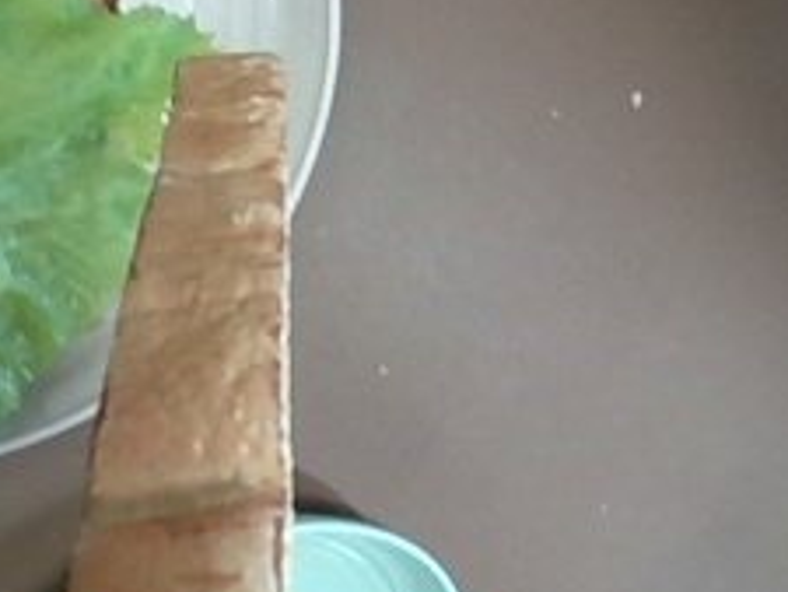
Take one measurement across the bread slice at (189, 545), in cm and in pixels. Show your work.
Physical size ≈ 1.8 cm
Endpoints: (79, 541), (289, 549)
Size in the image = √((289 − 79)² + (549 − 541)²) = 210 px
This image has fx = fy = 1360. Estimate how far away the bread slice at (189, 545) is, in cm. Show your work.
Distance from the camera = focal length × physical size / size in the image = 1360 × 1.8 / 210 = 11.7 cm
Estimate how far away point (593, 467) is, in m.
0.539
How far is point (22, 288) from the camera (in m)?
0.304
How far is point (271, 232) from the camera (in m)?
0.152
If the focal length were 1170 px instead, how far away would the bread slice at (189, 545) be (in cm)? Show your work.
Distance from the camera = focal length × physical size / size in the image = 1170 × 1.8 / 210 = 10.0 cm
